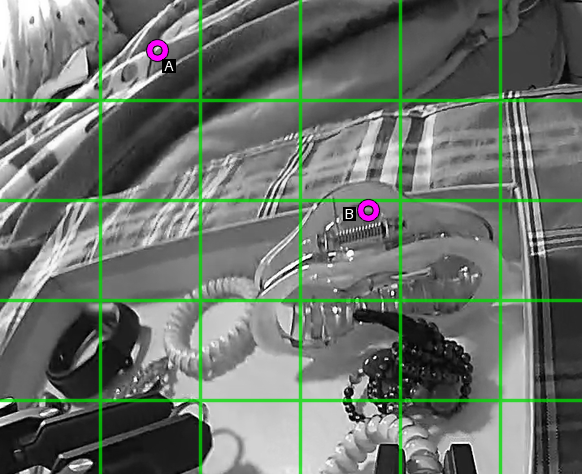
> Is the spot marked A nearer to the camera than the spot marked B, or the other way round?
the spot marked B
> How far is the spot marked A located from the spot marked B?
approximately 1002 mm
